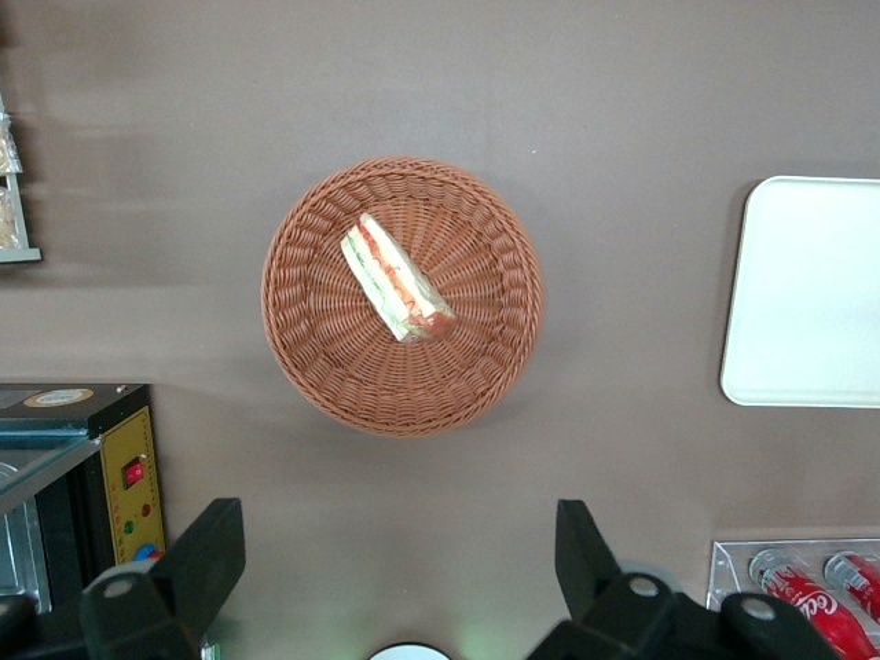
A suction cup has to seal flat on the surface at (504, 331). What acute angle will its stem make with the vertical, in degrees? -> 51
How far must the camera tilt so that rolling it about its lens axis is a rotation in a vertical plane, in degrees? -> 79
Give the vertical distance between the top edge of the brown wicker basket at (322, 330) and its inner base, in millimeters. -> 44
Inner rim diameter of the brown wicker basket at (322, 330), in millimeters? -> 273
